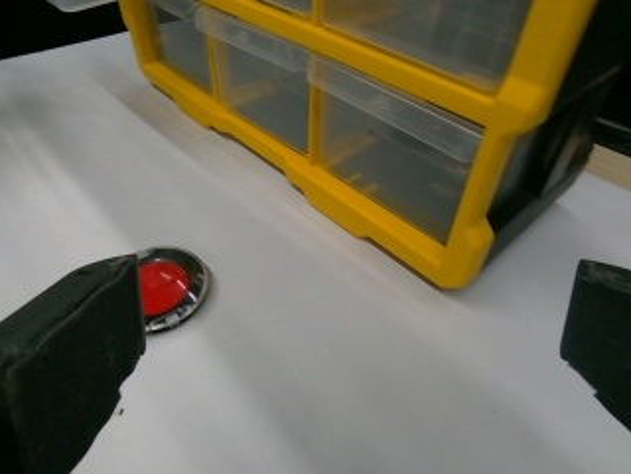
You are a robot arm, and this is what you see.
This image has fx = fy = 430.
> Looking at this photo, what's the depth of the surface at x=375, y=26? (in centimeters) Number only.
21.6
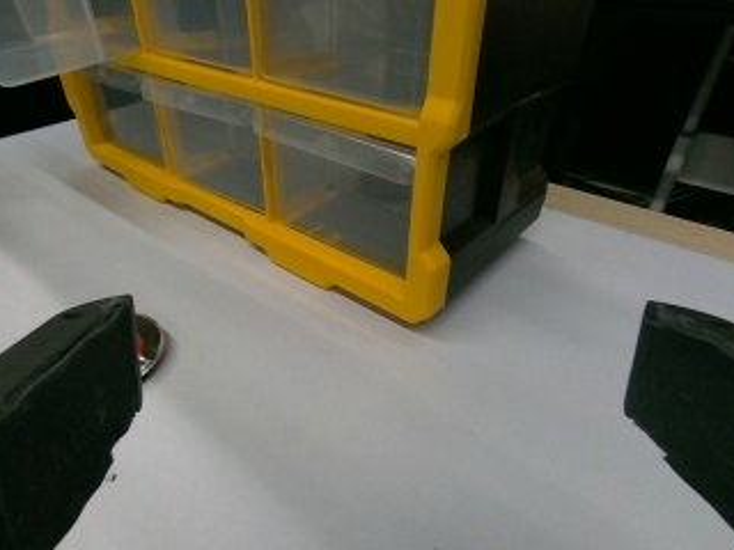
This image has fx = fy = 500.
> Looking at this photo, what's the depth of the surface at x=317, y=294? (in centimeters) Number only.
31.5
